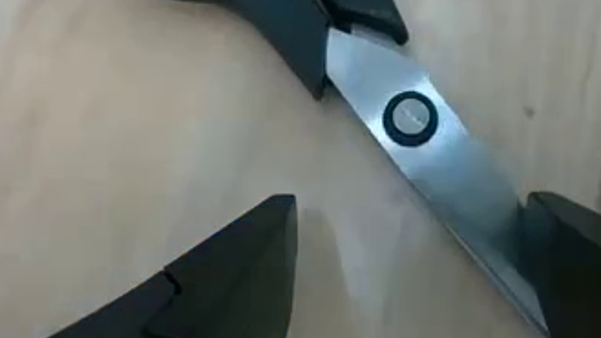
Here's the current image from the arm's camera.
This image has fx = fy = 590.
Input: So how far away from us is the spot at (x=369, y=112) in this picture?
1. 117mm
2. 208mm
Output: 1
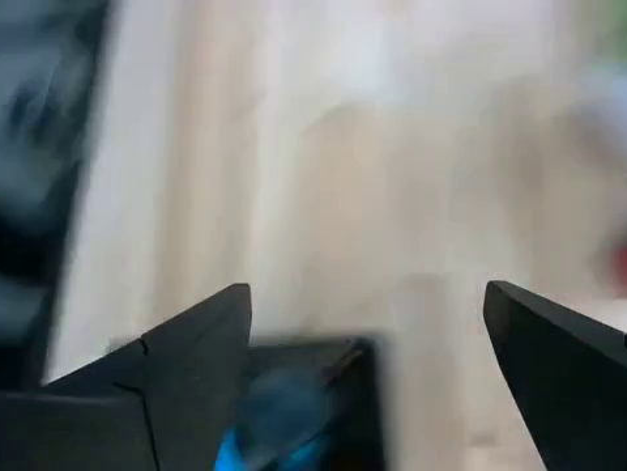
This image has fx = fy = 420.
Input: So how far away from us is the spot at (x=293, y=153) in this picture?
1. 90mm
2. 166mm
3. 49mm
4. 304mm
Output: 4
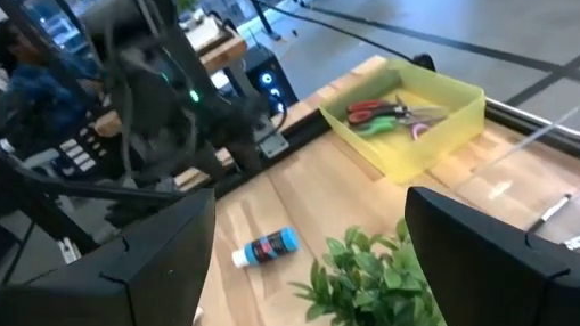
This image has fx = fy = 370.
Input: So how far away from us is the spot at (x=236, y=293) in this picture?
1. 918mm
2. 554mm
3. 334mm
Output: 2
